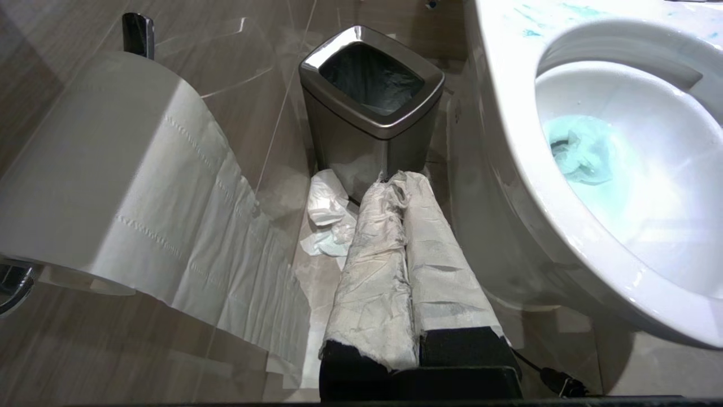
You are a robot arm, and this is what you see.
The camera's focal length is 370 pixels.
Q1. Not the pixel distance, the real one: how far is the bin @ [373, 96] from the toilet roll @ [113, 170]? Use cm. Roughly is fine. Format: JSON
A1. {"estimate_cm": 63}

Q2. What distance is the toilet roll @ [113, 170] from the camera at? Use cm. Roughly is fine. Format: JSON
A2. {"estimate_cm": 15}

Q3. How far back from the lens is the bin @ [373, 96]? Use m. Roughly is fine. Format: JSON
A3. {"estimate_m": 0.74}

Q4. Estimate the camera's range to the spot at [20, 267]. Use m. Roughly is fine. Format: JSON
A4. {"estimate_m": 0.15}

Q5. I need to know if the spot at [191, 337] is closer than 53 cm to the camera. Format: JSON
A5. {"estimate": true}

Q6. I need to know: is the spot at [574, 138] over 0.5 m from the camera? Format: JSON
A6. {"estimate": true}

